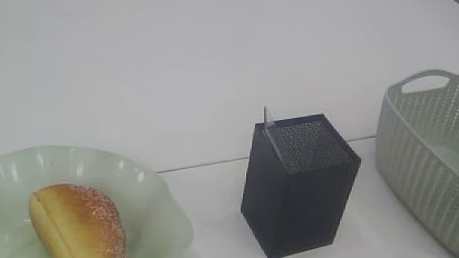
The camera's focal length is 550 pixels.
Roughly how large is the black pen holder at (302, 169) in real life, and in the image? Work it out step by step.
Physical size ≈ 13.1 cm
Edges: (288, 253), (312, 115)
Apparent size = √((312 − 288)² + (253 − 115)²) = 140 px
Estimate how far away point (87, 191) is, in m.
0.462
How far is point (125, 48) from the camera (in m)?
0.759
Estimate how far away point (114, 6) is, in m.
0.845
